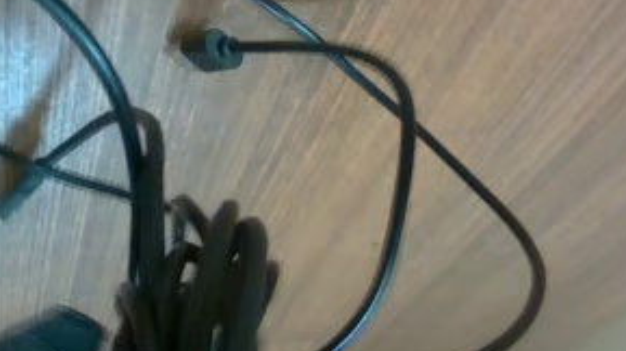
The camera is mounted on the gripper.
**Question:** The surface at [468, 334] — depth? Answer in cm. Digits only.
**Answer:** 57.3

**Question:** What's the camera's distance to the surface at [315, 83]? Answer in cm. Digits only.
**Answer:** 27.5

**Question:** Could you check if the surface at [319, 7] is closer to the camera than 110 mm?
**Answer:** no

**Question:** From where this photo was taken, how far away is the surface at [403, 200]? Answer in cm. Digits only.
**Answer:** 35.7

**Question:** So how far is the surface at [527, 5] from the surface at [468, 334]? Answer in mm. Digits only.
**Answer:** 351

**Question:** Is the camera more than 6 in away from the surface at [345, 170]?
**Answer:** yes

